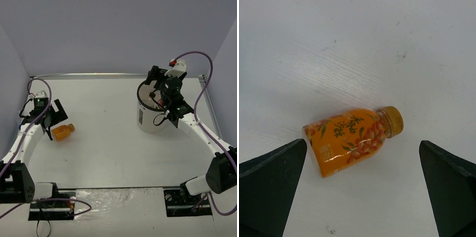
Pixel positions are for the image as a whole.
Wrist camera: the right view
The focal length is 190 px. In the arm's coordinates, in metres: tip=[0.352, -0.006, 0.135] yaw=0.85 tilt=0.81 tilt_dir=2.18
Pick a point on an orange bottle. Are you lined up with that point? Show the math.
Orange bottle: at (351, 140)
Where the gripper would land if it went straight down: (352, 133)
Gap right in the image ≈ -0.001 m
Gap up in the image ≈ -0.008 m
Image right, in the arm's axes = (cos(yaw), sin(yaw)) = (cos(0.85), sin(0.85)) = (0.660, 0.751)
Image up, in the arm's axes = (-sin(yaw), cos(yaw)) = (-0.751, 0.660)
Move = gap right × image right + gap up × image up = -0.001 × (0.660, 0.751) + (-0.008) × (-0.751, 0.660) = (0.005, -0.006) m
Goal = tip + move = (0.352, -0.006) + (0.005, -0.006) = (0.357, -0.012) m
Distance to move = √(0.005² + (-0.006)²) = 0.008 m
Lined up (within 0.02 m)? 0.008 < 0.02, so yes
